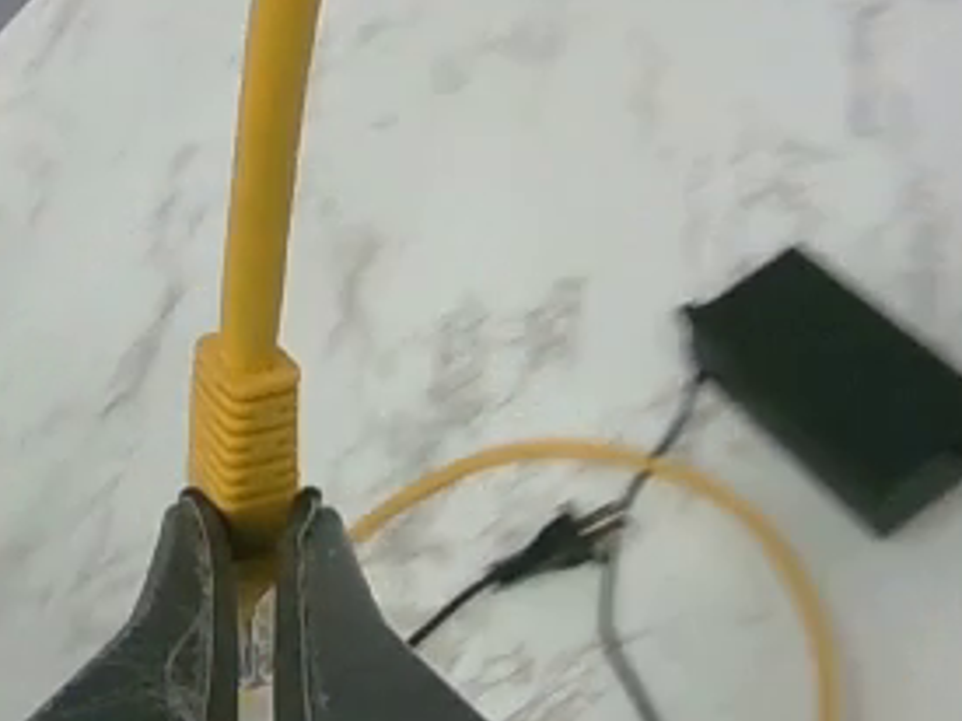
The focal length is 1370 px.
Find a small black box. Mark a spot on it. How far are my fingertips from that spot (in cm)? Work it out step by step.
Where the fingertips would meet: at (262, 541), depth ≈ 14.9 cm
Small black box: at (890, 425), depth ≈ 48.6 cm
Ahead = object depth - fingertip depth = 48.6 - 14.9 = 33.7 cm
Right of the fingertips ≈ 21.9 cm
Down from the fingertips ≈ 0.6 cm
Distance = sqrt(ahead^2 + right^2 + down^2) = sqrt(33.7^2 + 21.9^2 + 0.6^2) = 40.2 cm
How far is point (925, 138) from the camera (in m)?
0.595
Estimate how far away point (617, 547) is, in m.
0.531
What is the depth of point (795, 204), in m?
0.596
